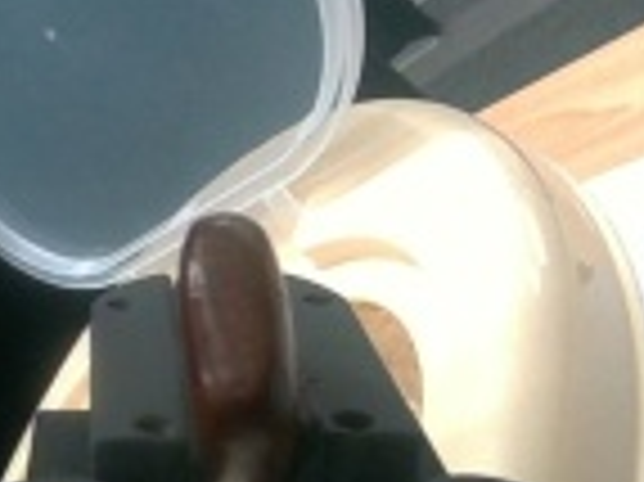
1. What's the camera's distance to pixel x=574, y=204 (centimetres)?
17.4 cm
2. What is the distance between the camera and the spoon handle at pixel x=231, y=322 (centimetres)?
8.6 cm
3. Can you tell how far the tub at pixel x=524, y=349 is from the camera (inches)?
5.9 in
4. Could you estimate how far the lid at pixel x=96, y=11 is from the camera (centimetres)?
22.0 cm
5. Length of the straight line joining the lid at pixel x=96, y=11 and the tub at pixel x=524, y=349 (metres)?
0.127 m
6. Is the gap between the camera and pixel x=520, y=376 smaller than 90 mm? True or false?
False
